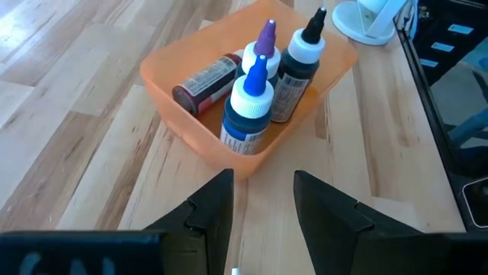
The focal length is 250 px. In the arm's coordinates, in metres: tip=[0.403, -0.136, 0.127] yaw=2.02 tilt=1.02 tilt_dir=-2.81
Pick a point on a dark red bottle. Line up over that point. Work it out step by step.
Dark red bottle: pixel (203, 80)
Going straight down, the gripper lands at: (232, 249)
Offset right in the image ≈ -0.040 m
Offset up in the image ≈ 0.134 m
Image right, in the arm's axes = (cos(yaw), sin(yaw)) = (cos(2.02), sin(2.02)) = (-0.434, 0.901)
Image up, in the arm's axes = (-sin(yaw), cos(yaw)) = (-0.901, -0.434)
Move = offset right × image right + offset up × image up = -0.040 × (-0.434, 0.901) + 0.134 × (-0.901, -0.434) = (-0.103, -0.094) m
Goal = tip + move = (0.403, -0.136) + (-0.103, -0.094) = (0.300, -0.230) m
Length of the move = √((-0.103)² + (-0.094)²) = 0.139 m
Lined up already (within 0.02 m)? 0.139 ≥ 0.02, so no
